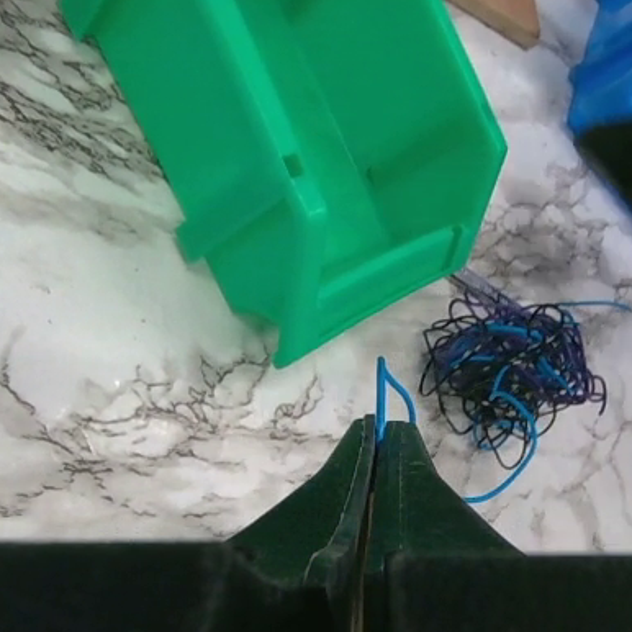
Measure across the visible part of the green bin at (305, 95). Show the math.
Real size ≈ 12.7 cm
Edge pixels: (162, 166), (450, 21)
Apparent size = √((450 - 162)² + (166 - 21)²) = 322 px
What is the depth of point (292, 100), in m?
0.295
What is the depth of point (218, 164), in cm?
21.7
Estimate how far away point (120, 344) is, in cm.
22.4
